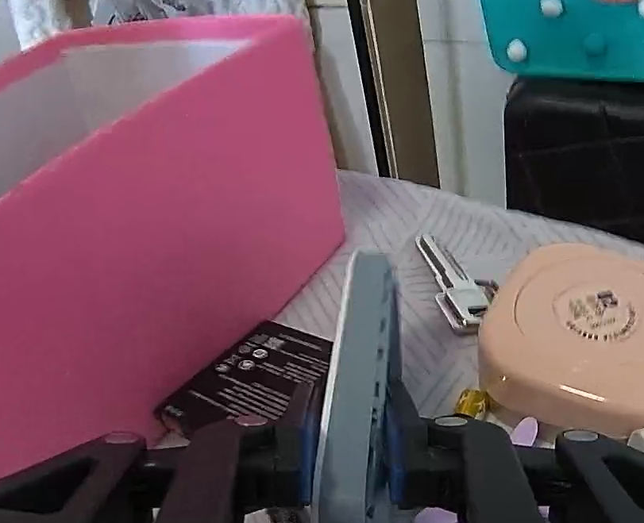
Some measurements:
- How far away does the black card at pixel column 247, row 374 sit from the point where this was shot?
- approx. 21.9cm
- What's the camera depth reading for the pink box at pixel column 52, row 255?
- approx. 16.2cm
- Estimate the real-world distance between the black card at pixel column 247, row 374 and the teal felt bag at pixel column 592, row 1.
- approx. 65.0cm
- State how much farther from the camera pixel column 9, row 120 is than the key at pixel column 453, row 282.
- approx. 8.4cm
